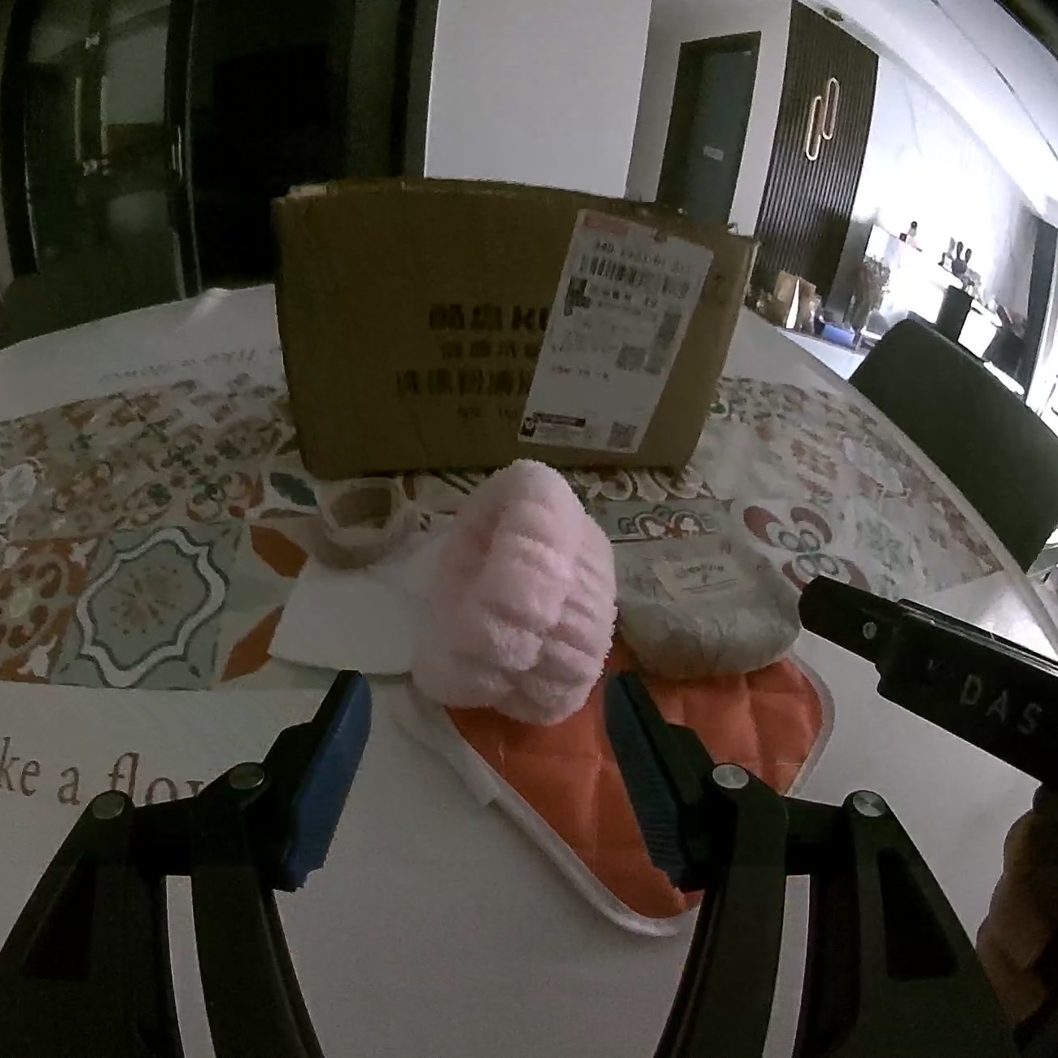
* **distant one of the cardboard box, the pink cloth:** cardboard box
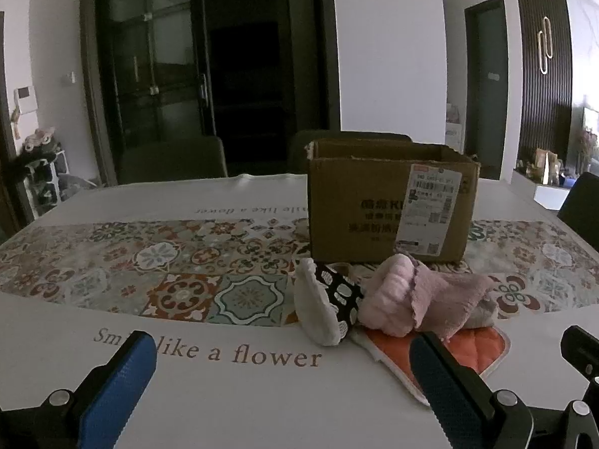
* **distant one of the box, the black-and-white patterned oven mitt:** box
